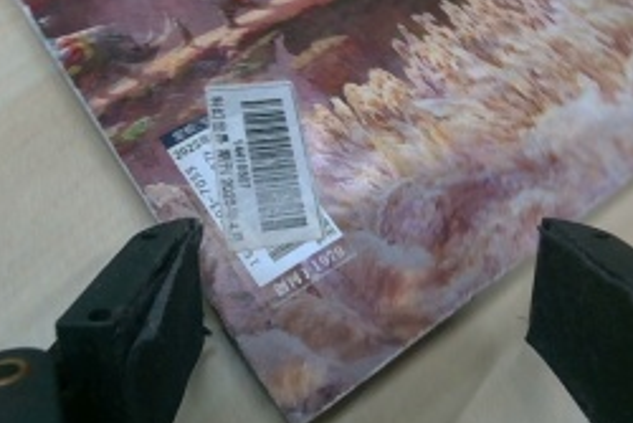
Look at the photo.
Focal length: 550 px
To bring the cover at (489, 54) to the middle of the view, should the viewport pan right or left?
right
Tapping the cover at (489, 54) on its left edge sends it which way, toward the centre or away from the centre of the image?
away from the centre
